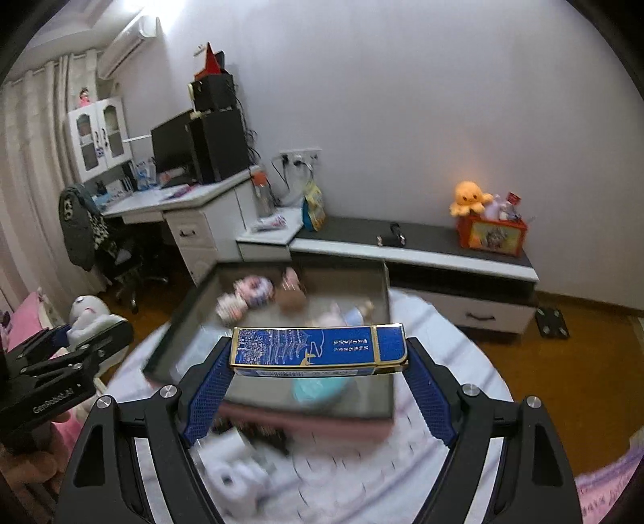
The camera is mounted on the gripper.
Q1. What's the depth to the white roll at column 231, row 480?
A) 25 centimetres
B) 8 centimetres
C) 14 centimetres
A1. C

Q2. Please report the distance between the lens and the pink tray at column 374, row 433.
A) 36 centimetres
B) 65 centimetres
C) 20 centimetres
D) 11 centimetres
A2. C

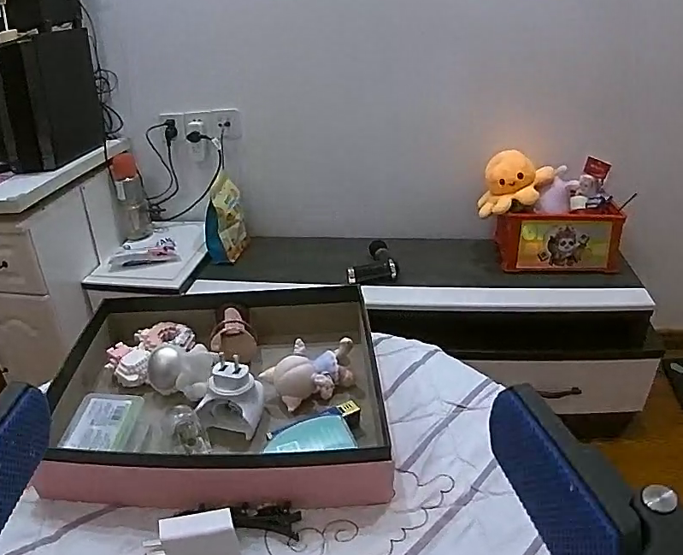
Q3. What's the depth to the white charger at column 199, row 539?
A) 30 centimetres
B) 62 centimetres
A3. A

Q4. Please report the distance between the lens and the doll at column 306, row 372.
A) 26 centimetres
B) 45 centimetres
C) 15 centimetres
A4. B

